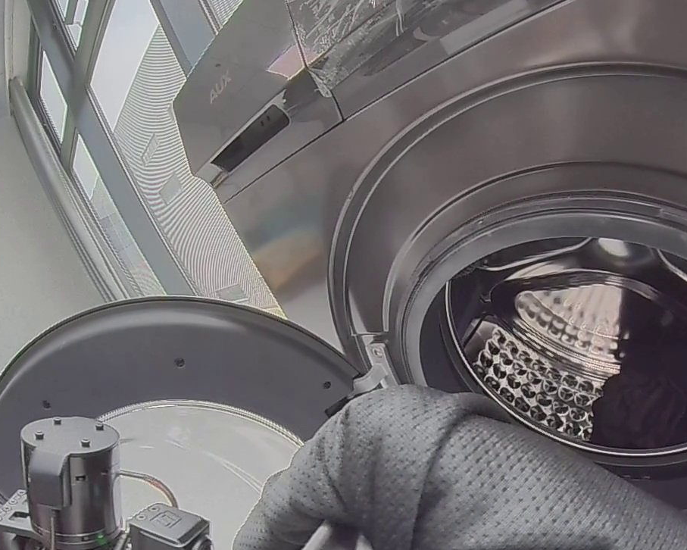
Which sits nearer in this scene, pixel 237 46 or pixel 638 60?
pixel 638 60

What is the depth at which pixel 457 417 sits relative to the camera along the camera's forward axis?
0.246 feet

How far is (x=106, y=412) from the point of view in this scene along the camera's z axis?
0.307 meters

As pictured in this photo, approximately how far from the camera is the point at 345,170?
0.268 metres

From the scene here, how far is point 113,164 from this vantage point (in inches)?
91.81

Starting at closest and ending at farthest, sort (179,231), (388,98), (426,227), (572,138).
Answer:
1. (572,138)
2. (388,98)
3. (426,227)
4. (179,231)

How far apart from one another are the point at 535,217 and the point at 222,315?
25.7 cm

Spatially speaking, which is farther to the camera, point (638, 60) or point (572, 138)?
point (572, 138)

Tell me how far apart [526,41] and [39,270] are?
3928mm

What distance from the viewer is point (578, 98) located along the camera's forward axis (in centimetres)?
15.4

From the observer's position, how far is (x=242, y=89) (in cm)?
28.3

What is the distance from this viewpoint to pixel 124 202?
7.864ft

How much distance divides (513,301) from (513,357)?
0.090 meters

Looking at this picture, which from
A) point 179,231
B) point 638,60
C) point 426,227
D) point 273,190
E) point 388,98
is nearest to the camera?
point 638,60

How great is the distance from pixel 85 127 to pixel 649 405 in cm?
302.7

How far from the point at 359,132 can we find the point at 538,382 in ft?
1.590

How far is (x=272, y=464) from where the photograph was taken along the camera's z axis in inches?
13.37

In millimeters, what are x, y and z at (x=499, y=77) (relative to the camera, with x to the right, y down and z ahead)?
(74, -97, 171)

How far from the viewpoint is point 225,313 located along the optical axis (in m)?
0.336

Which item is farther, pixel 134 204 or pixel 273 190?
pixel 134 204

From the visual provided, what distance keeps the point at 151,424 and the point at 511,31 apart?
0.381 metres

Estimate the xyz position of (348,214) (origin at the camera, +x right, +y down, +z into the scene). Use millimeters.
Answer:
(4, -45, 293)

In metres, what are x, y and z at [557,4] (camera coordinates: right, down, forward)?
(0.089, -0.118, 0.134)
